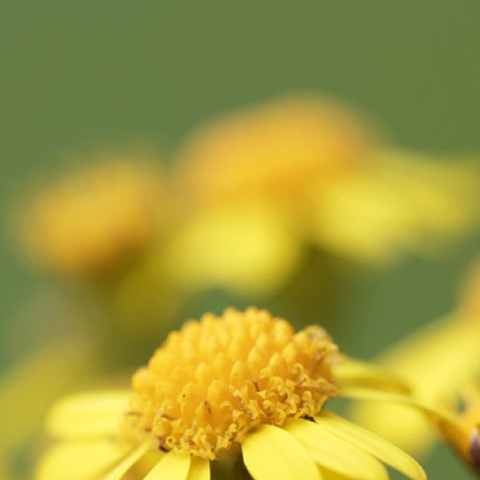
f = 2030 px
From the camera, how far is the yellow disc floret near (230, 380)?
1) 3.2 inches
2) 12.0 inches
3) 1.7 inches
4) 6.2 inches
1

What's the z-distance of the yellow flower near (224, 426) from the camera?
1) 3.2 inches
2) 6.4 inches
1

